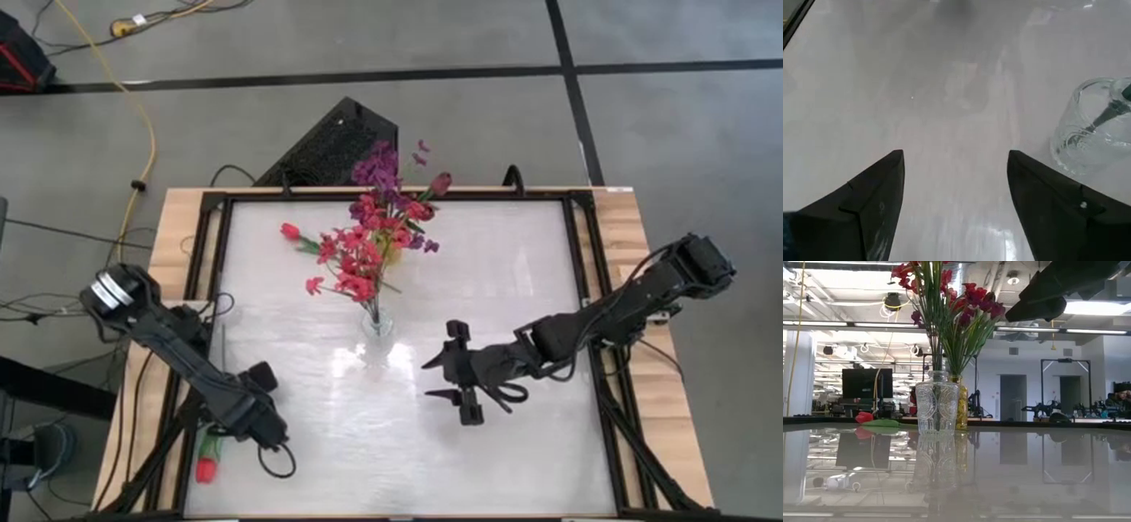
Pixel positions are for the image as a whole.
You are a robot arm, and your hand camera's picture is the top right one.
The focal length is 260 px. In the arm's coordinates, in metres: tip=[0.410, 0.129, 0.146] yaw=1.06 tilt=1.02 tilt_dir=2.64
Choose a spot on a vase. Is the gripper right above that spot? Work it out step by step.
Vase: pixel (1105, 125)
Where the gripper would land: (945, 241)
Error right in the picture ≈ 0.109 m
Error up in the picture ≈ 0.054 m
Picture right, in the arm's axes = (cos(yaw), sin(yaw)) = (cos(1.06), sin(1.06)) = (0.489, 0.872)
Picture up, in the arm's axes = (-sin(yaw), cos(yaw)) = (-0.872, 0.489)
Move = error right × picture right + error up × picture up = 0.109 × (0.489, 0.872) + 0.054 × (-0.872, 0.489) = (0.006, 0.121) m
Target = tip + move = (0.410, 0.129) + (0.006, 0.121) = (0.416, 0.250) m
Distance to move = √(0.006² + 0.121²) = 0.121 m
Lined up (within 0.02 m)? 0.121 ≥ 0.02, so no
